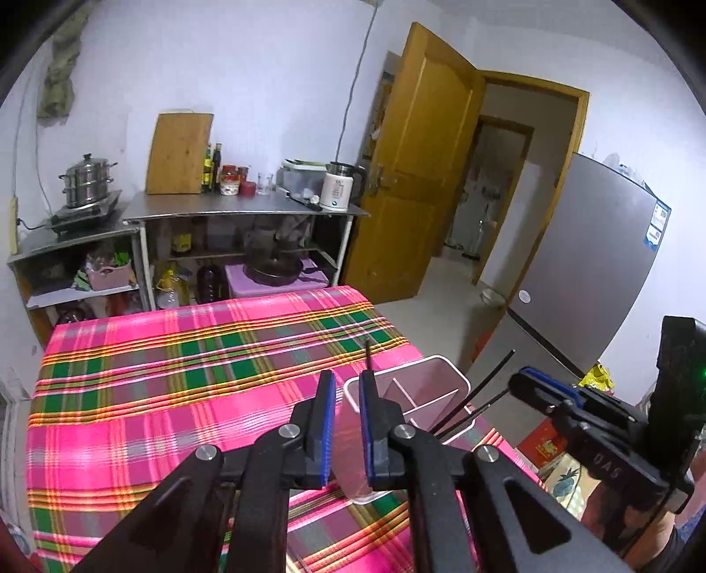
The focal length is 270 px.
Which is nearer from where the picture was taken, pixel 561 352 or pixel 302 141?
pixel 561 352

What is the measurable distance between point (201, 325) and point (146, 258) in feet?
2.51

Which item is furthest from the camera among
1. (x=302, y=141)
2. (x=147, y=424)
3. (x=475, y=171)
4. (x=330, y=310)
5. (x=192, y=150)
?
(x=475, y=171)

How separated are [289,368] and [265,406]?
0.289 feet

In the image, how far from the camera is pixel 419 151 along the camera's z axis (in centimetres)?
142.0

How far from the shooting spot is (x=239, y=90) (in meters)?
1.00

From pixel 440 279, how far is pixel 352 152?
1.72 m

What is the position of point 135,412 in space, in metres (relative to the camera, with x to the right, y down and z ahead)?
(-0.306, 0.149, 0.274)

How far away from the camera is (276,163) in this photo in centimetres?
138.1

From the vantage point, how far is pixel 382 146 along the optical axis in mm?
1282

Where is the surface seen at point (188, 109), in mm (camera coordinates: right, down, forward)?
(-835, -1027, 923)

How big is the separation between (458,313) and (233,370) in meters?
2.22

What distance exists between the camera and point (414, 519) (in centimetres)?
4.9

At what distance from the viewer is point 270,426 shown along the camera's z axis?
33.4 cm

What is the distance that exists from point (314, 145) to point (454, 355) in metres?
1.66

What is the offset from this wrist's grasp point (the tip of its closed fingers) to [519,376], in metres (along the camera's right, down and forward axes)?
(0.120, 0.013, 0.030)

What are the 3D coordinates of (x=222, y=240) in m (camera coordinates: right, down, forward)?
(-0.708, -0.375, 1.358)

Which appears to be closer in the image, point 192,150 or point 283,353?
point 283,353

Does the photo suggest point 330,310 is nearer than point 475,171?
Yes

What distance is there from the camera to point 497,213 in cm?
337.5

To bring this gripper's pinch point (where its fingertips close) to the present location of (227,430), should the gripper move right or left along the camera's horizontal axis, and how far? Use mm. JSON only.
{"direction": "left", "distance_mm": 164}

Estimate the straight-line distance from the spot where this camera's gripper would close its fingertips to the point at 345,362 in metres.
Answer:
0.35

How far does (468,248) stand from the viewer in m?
3.77

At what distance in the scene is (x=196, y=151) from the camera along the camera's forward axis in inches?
41.13

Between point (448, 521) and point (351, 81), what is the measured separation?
6.228 feet

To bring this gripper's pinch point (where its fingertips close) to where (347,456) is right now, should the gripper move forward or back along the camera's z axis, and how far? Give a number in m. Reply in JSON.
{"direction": "forward", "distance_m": 0.140}

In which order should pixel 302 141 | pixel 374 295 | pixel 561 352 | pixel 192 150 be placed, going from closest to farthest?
1. pixel 561 352
2. pixel 192 150
3. pixel 302 141
4. pixel 374 295
